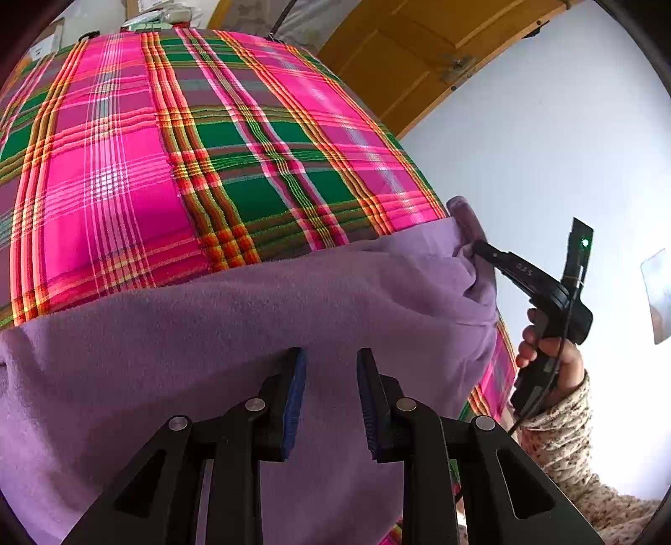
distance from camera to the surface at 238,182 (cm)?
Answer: 16.3
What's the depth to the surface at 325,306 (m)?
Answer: 0.131
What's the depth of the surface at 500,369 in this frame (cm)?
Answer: 27.1
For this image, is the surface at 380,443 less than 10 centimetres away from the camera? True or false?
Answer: True
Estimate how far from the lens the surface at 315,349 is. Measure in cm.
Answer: 12.6
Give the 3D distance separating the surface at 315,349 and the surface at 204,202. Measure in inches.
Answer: 4.4
